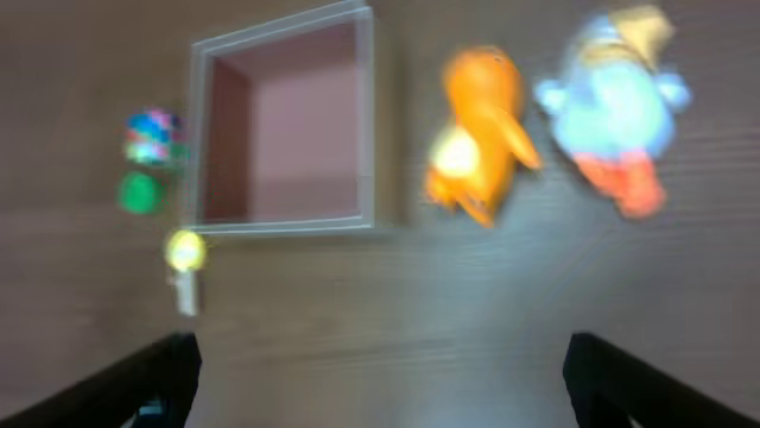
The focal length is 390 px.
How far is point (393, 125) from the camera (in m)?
0.383
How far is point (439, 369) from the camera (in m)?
0.358
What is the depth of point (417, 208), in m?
0.383
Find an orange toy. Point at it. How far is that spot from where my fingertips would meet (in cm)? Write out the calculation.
Where the fingertips would meet: at (375, 354), depth ≈ 9.5 cm
Orange toy: at (483, 142), depth ≈ 30.4 cm
Forward = object depth − fingertip depth = 30.4 − 9.5 = 20.9 cm
Right of the fingertips ≈ 8.5 cm
Down from the fingertips ≈ -9.0 cm
Straight-line distance = √(forward² + right² + down²) = √(20.9² + 8.5² + (-9.0)²) = 24.3 cm
